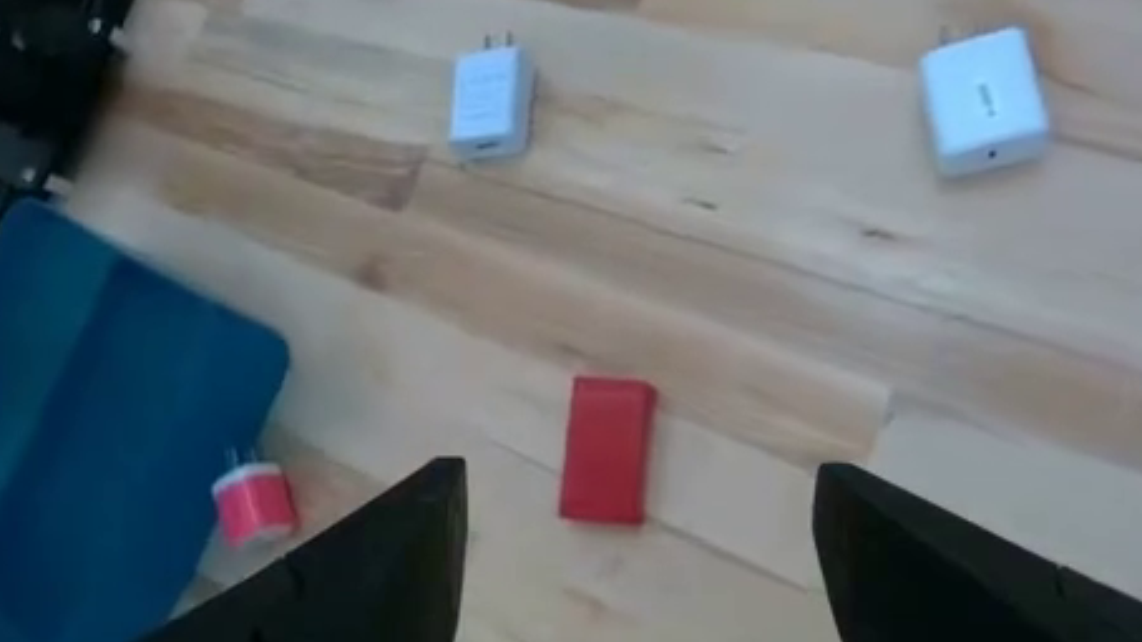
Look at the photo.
[request] Would you be wrong to say the small white block at (982, 86) is in neither the centre nor the left of the picture?
[reply] no
[request] In the camera view, does sliding the red block at (612, 401) toward the small white block at (982, 86) mean moving it left or right?
[reply] right
[request] Looking from the bottom of the picture upward, is the red block at (612, 401) seen later than the small white block at (982, 86)?
[reply] no
